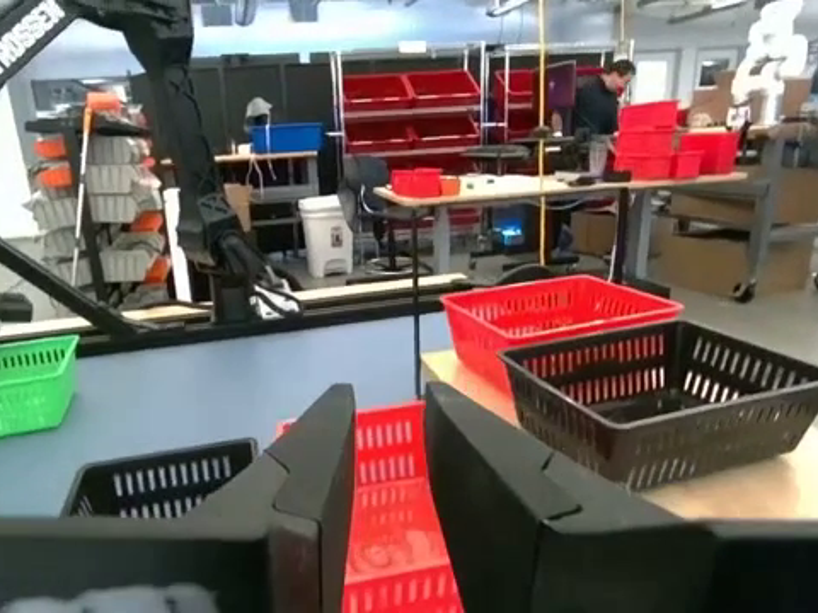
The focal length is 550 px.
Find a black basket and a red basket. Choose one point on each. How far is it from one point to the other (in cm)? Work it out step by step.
Black basket: pixel (662, 401), depth ≈ 38.7 cm
Red basket: pixel (513, 315), depth ≈ 47.8 cm
Offset across the image ≈ 9.6 cm
Depth offset = 47.8 − 38.7 = 9.1 cm
Straight-line distance = √(offset across the image² + depth offset²) = √(9.6² + 9.1²) = 13.2 cm
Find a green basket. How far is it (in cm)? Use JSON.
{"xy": [11, 399], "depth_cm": 47.7}
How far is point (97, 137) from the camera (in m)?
2.40
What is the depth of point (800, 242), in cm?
293.4
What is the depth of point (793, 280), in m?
2.97
